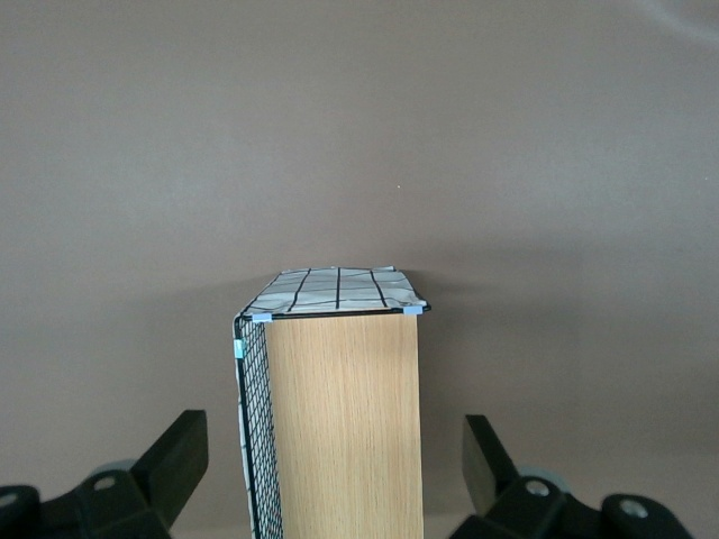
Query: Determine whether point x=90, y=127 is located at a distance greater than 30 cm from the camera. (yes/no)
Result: Yes.
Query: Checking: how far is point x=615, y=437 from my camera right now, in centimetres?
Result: 57.5 cm.
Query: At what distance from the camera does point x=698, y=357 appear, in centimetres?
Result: 56.3 cm.
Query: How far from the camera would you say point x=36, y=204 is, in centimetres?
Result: 53.1 cm.
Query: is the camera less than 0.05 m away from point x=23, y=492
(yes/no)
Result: No.
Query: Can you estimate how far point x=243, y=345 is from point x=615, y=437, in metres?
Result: 0.523 m.
